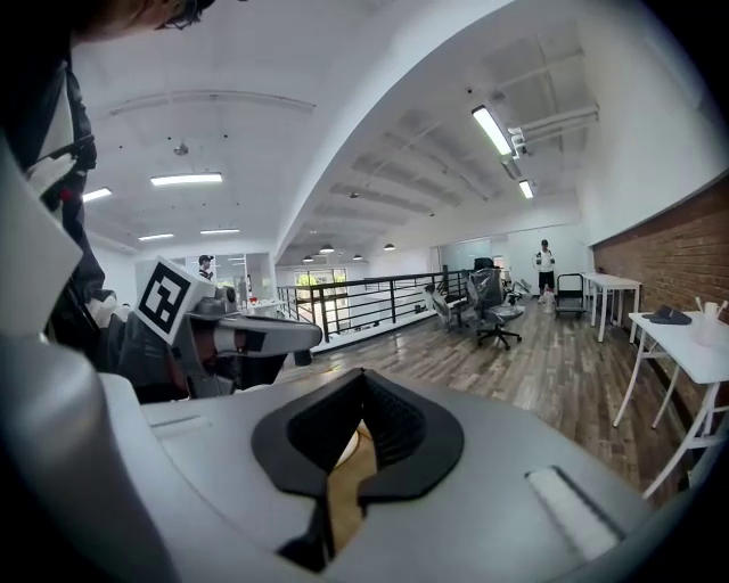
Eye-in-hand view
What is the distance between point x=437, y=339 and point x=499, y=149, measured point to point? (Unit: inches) About 124.9 in
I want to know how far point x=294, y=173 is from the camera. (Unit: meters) About 2.757 m
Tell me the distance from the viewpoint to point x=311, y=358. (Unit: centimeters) About 226.4 cm
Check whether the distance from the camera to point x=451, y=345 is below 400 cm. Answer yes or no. Yes
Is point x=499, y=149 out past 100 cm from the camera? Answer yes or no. Yes
